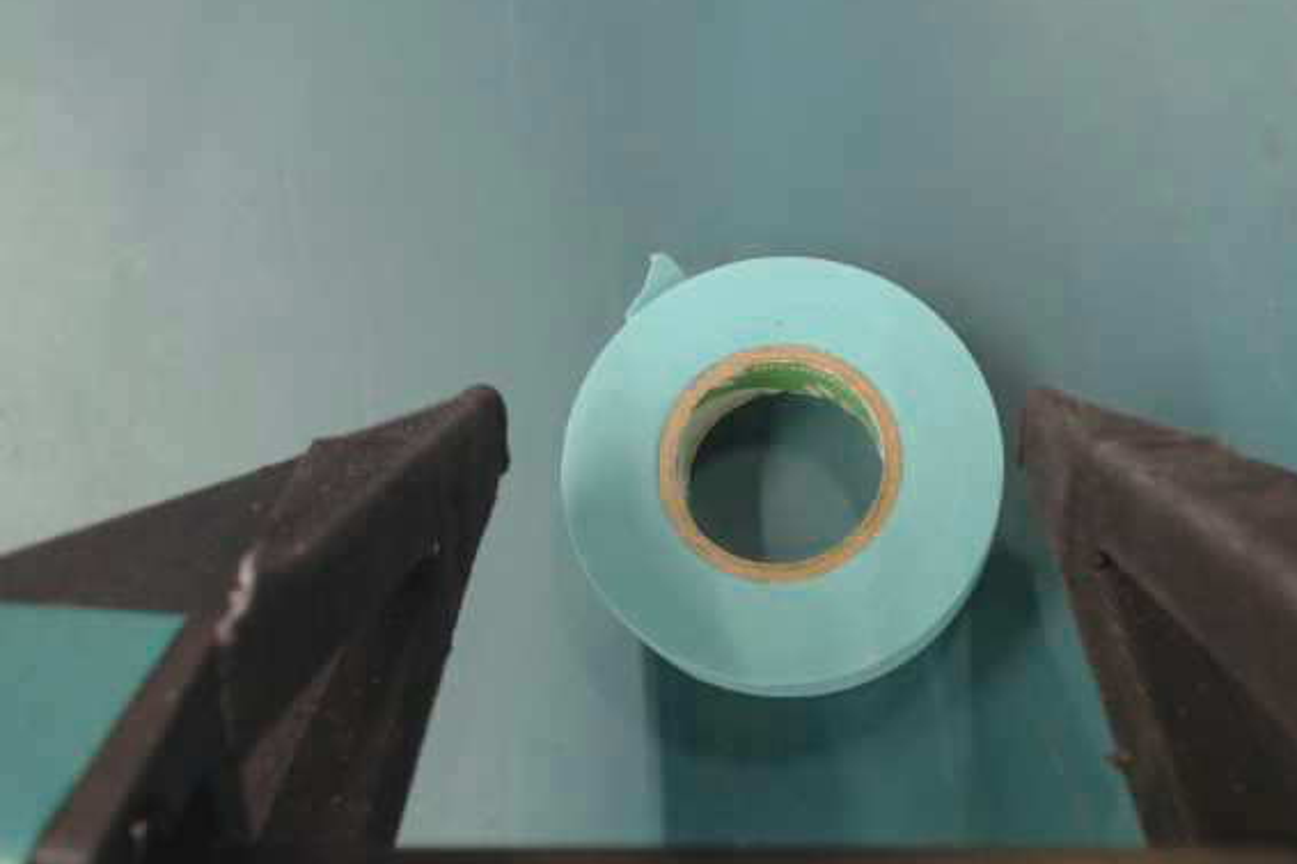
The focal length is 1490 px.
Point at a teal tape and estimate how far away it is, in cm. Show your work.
Location: (796, 324)
Edge pixels: (562, 476), (1000, 476)
Size in the image = 1000 - 562 = 438 px
Real size ~ 5.3 cm
Distance = focal length * real size / size in the image = 1490 * 5.3 / 438 = 18.0 cm
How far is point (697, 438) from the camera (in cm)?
19.0
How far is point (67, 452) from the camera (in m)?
0.205
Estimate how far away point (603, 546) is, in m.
0.179
